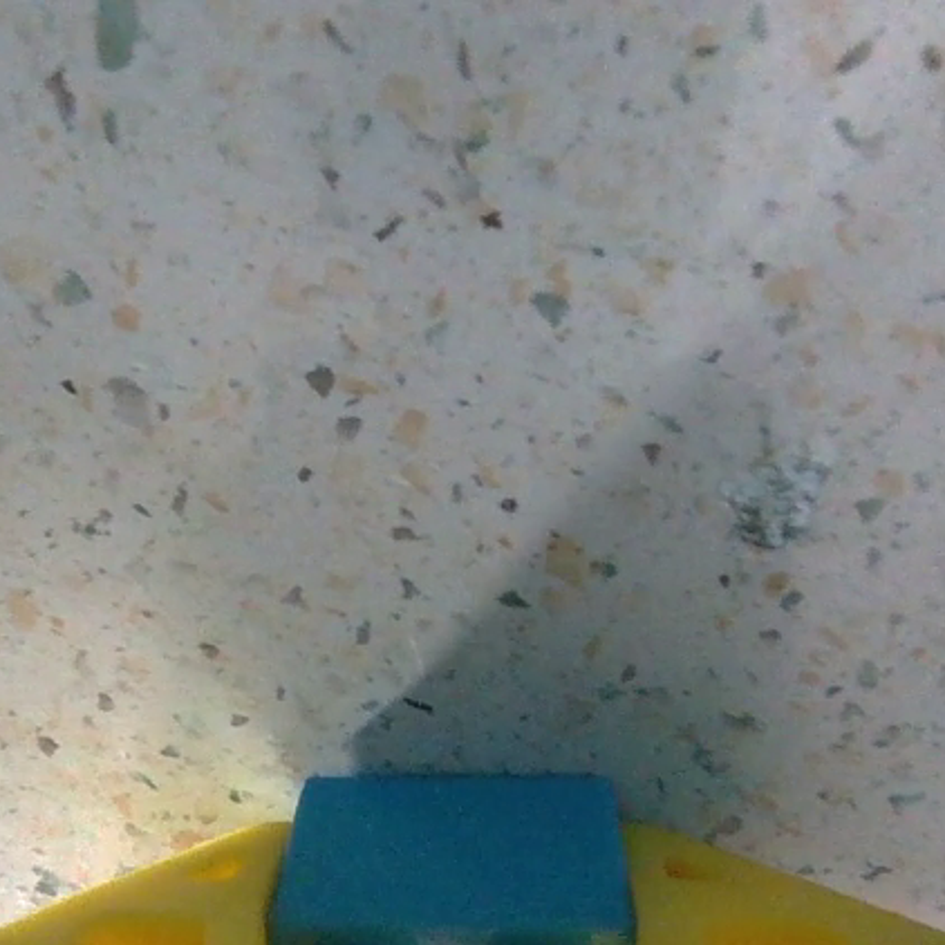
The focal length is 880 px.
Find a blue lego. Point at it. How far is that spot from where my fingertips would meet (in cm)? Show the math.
Where the fingertips would meet: pixel (455, 872), depth: about 9.3 cm
Blue lego: pixel (451, 912), depth: about 7.5 cm
Forward = object depth - fingertip depth = 7.5 - 9.3 = -1.8 cm
Right of the fingertips: about -0.1 cm
Down from the fingertips: about -0.3 cm
Straight-line distance = sqrt(forward^2 + right^2 + down^2) = sqrt((-1.8)^2 + (-0.1)^2 + (-0.3)^2) = 1.8 cm
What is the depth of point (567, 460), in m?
0.075
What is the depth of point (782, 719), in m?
0.085
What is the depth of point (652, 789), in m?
0.089
